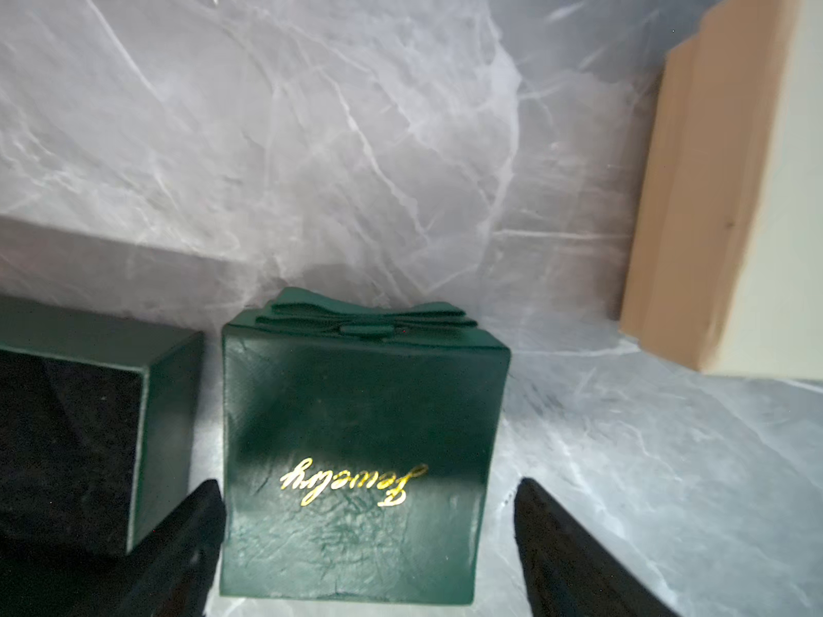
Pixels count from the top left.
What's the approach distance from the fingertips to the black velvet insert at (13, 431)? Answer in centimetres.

about 0.9 centimetres

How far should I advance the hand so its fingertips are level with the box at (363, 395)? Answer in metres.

about 0.016 metres

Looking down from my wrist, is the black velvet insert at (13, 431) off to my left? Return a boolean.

true

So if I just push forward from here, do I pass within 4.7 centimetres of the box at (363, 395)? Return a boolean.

true

